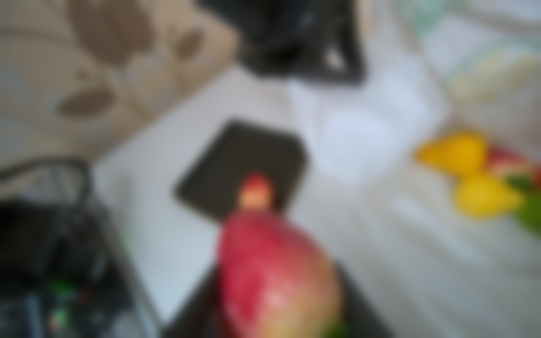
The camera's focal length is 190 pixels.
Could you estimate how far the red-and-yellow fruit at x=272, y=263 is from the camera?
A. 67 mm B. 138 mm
A
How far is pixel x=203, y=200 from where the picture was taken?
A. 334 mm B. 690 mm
A
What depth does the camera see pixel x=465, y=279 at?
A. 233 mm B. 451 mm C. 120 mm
A
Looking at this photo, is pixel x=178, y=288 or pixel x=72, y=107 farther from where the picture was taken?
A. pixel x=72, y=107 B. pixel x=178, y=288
A
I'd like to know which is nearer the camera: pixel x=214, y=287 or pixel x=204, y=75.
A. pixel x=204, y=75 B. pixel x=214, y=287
B
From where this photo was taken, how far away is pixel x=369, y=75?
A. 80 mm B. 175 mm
B
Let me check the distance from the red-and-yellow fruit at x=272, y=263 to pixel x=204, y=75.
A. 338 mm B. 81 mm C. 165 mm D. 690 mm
D
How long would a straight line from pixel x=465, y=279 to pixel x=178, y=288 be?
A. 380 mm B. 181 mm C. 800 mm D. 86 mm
A
